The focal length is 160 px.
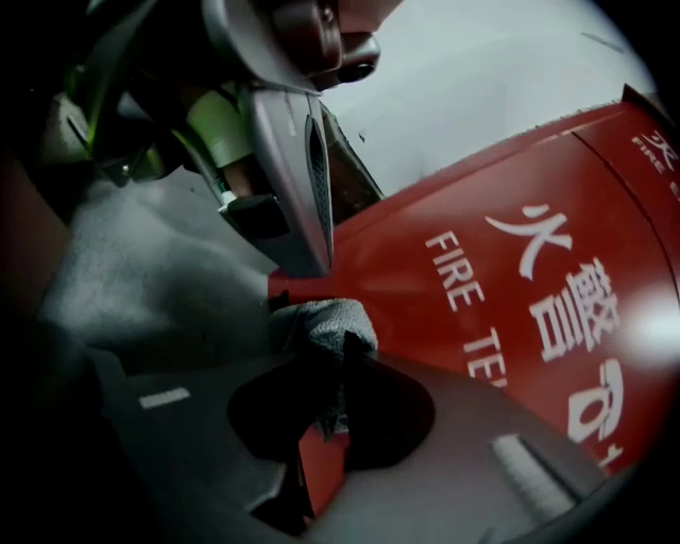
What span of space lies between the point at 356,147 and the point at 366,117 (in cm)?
5.7

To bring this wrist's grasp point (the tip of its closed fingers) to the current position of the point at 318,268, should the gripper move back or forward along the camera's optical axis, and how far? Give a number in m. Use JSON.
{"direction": "back", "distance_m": 0.022}

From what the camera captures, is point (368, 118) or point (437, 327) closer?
point (437, 327)

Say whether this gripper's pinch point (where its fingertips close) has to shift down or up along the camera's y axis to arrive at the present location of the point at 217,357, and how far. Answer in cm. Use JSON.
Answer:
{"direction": "down", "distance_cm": 3.1}

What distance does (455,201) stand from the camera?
8.6 centimetres

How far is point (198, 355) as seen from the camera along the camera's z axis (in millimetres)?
103

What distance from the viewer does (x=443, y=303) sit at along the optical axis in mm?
77

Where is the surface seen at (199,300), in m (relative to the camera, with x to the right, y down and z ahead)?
(-0.131, 0.032, 0.123)

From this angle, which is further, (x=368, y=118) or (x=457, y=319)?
(x=368, y=118)

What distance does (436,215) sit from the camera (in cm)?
9.2

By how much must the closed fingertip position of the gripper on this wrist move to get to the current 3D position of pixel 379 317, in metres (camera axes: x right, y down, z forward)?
(0.033, -0.021, -0.010)

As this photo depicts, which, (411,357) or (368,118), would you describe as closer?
(411,357)

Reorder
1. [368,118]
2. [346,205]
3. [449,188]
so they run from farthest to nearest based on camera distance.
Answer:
[346,205] > [368,118] > [449,188]

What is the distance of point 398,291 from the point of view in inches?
3.71

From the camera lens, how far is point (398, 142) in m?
0.252

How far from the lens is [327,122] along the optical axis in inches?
11.46

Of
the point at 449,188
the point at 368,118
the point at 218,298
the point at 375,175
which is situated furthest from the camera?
the point at 375,175

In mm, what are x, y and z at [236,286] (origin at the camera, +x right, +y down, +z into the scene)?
(-112, 22, 160)

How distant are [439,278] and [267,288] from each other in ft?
0.595

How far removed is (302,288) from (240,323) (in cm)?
7.7

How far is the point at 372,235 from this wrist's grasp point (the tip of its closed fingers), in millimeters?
84

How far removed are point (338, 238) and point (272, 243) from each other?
84 mm

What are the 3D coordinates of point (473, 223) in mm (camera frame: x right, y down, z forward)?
(80, -25, 77)

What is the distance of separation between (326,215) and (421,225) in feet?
0.204

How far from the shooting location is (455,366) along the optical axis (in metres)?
0.063

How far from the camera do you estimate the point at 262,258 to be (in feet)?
0.665

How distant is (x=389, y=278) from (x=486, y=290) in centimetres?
5.6
